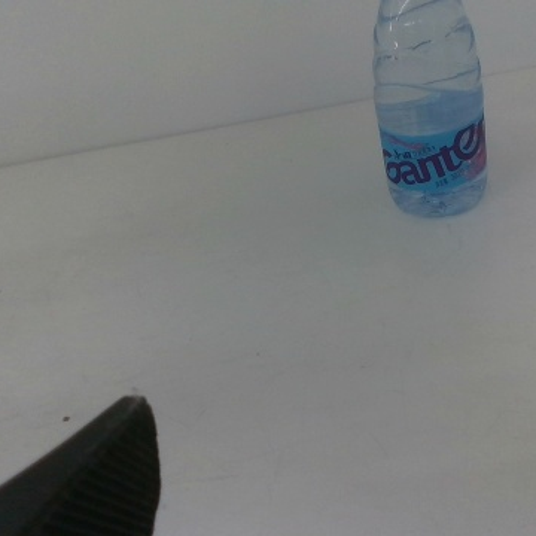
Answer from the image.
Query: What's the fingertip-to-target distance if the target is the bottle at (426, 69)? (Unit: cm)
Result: about 29.6 cm
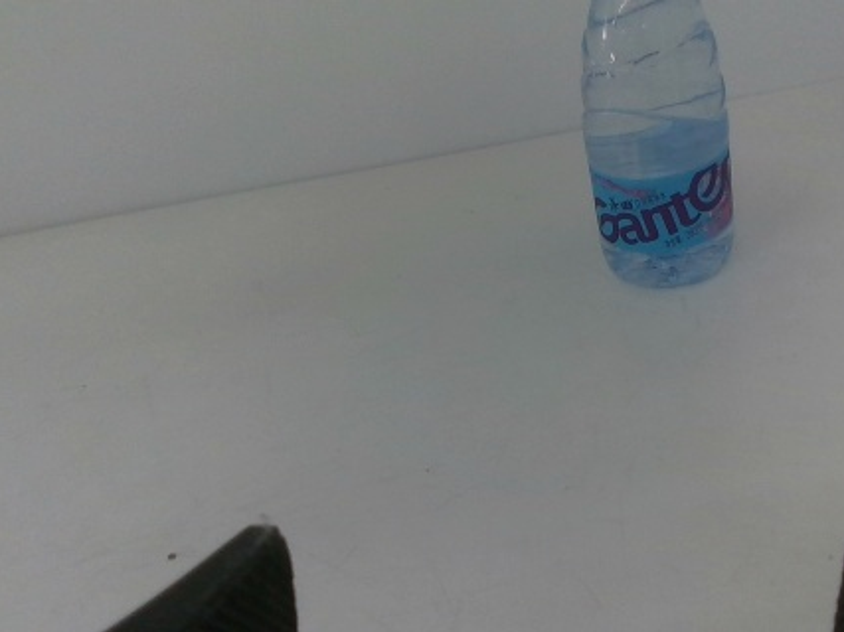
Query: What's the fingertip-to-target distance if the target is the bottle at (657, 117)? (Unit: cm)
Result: about 29.6 cm
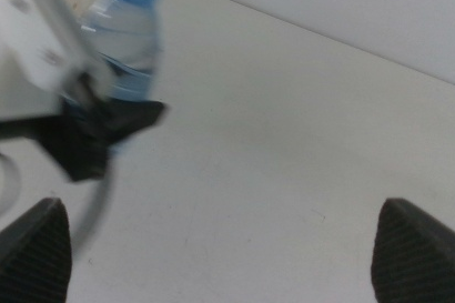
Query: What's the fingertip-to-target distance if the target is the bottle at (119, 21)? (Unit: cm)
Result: about 26.1 cm
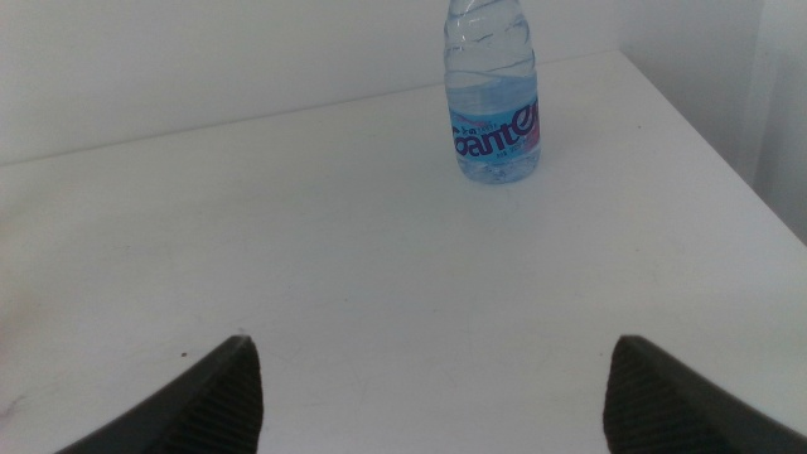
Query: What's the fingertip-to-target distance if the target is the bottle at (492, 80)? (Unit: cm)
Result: about 29.7 cm
